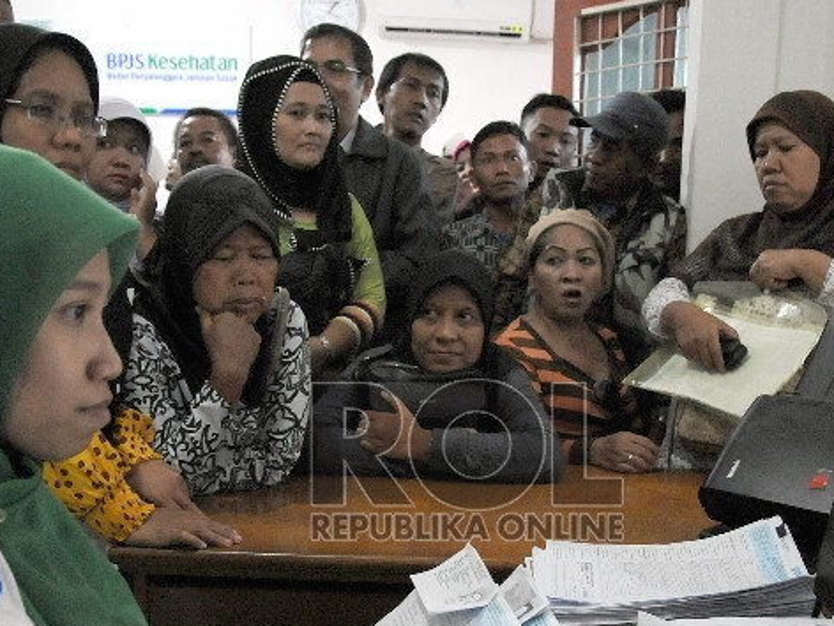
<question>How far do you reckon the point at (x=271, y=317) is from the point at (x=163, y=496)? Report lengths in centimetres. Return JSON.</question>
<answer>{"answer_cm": 37.6}</answer>
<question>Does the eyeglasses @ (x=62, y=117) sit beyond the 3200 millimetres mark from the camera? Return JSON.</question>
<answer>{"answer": false}</answer>
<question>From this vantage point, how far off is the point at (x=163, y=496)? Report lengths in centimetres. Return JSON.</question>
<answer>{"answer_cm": 151.3}</answer>
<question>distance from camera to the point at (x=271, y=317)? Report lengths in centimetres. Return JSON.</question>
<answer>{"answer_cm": 178.6}</answer>
